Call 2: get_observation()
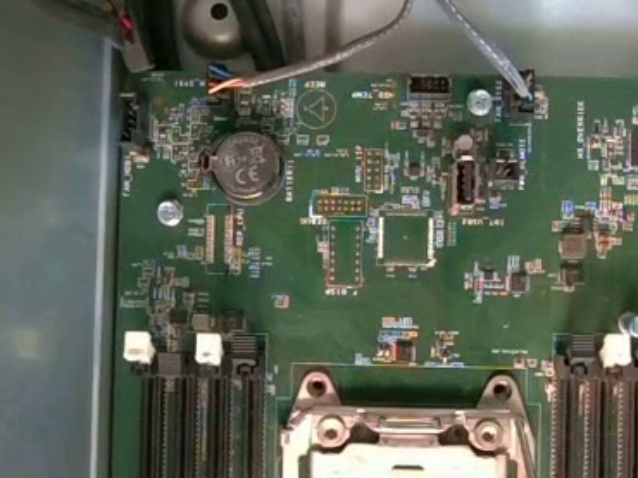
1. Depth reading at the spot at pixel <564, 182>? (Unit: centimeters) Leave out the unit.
20.4
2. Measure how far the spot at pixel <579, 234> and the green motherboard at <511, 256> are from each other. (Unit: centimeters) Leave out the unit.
2.2
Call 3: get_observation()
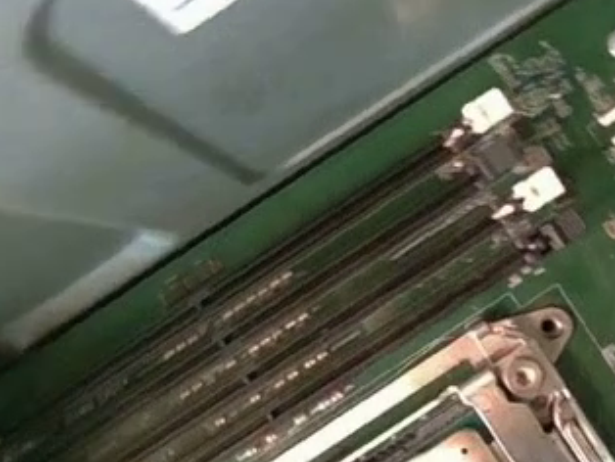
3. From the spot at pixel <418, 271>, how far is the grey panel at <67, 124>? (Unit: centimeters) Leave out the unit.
10.2
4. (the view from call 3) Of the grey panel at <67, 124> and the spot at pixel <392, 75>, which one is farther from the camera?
spot at pixel <392, 75>
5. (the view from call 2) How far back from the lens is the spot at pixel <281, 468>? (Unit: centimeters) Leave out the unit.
20.4
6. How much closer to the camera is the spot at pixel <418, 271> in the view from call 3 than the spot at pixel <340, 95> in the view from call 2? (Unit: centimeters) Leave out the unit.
3.4
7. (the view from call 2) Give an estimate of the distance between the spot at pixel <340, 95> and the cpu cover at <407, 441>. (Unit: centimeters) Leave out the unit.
10.6
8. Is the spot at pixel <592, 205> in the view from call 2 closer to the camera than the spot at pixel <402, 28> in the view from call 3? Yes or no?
no
